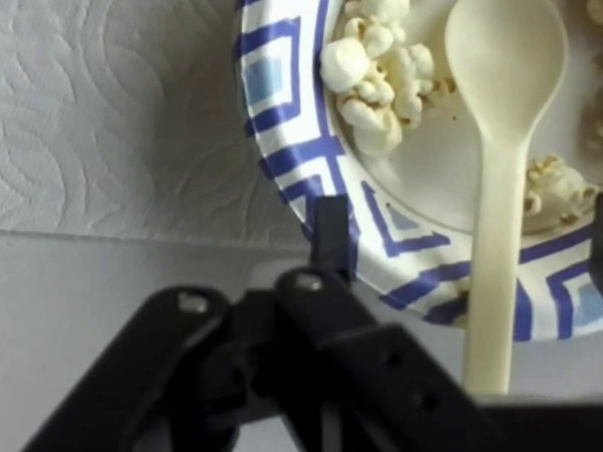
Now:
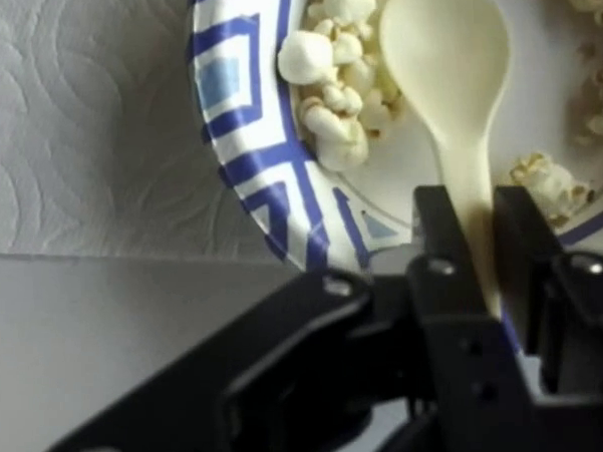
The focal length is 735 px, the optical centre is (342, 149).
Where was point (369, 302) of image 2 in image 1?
on the gripper
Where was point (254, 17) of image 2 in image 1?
[296, 20]
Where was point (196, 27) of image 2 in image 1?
[244, 28]
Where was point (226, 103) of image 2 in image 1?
[269, 100]
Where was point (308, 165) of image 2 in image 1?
[339, 160]
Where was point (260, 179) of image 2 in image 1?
[298, 172]
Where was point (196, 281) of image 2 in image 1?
[229, 264]
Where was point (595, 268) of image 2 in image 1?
on the gripper
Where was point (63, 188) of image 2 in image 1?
[107, 174]
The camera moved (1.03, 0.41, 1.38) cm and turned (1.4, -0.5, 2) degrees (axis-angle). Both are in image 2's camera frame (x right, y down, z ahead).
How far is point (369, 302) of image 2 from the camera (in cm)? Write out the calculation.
Same point in image 1: it moves with the camera, so can't triangulate
Depth by eye ≈ 12.0 cm
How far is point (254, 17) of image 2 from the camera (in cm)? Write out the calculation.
Same point in image 1: (296, 20)
Lens distortion: small
Without the rotation = (296, 20) rotated by (-1.4, 0.5, -2) degrees = (298, 40)
Shift in x = 298 − 254 = 44 px
Pixels from centre = 298 − 342 = -44 px
Depth = (focal length × move right − pixels from centre × move ahead) / shift = (735 × 1.03 − (-44) × 1.38) / 44 = (757.05 − (-60.72)) / 44 = 817.77 / 44 = 18.6 cm
